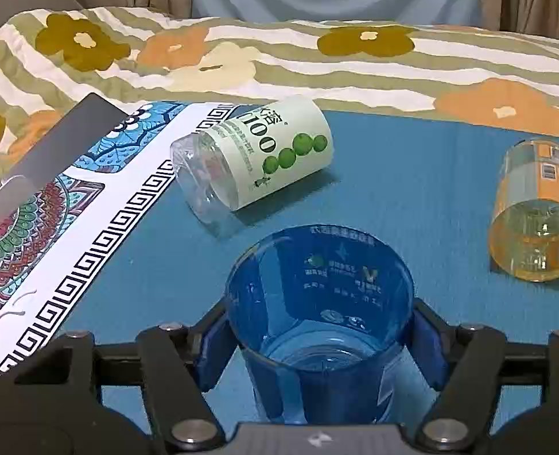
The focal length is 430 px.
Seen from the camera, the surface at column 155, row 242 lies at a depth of 302 millimeters.
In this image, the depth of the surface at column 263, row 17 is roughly 1558 millimeters.
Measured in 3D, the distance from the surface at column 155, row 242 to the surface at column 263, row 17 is 1512 millimeters.
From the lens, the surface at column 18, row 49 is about 1009 millimeters away.
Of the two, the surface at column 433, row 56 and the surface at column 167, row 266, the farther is the surface at column 433, row 56.
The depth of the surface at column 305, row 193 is 323 millimeters.
